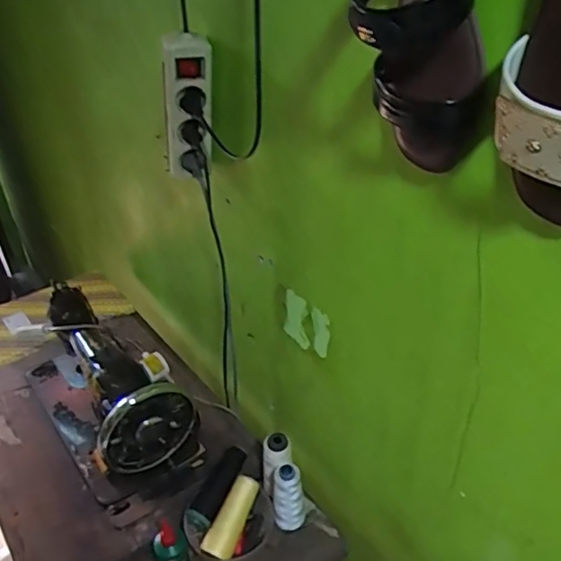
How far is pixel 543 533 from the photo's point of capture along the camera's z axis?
0.55 metres

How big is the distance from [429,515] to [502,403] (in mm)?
255

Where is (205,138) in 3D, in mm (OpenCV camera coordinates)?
(-96, -182, 726)

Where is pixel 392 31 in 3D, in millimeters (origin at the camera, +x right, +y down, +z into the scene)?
(71, -159, 360)

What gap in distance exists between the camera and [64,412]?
984 mm

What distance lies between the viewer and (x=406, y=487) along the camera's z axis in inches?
28.14

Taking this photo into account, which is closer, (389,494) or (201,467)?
(389,494)

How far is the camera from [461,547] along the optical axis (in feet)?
2.19

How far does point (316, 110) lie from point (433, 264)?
7.61 inches

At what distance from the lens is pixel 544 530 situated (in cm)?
54.4

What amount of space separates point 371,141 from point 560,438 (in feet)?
1.00

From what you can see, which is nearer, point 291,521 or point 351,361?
point 351,361

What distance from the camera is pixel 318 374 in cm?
79.6

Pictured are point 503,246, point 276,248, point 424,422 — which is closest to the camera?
point 503,246

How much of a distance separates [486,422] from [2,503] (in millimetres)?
692

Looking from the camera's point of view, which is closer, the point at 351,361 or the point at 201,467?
the point at 351,361

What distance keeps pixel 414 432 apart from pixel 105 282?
0.85 m

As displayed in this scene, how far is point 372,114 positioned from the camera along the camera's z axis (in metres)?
0.49

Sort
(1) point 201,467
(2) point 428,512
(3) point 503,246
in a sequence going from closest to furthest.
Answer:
(3) point 503,246, (2) point 428,512, (1) point 201,467

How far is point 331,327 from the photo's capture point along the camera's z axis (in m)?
0.72

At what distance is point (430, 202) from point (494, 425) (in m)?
0.23

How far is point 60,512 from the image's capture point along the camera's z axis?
0.83 m

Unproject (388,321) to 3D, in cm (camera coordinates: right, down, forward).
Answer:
(12.0, 4.5, 62.7)
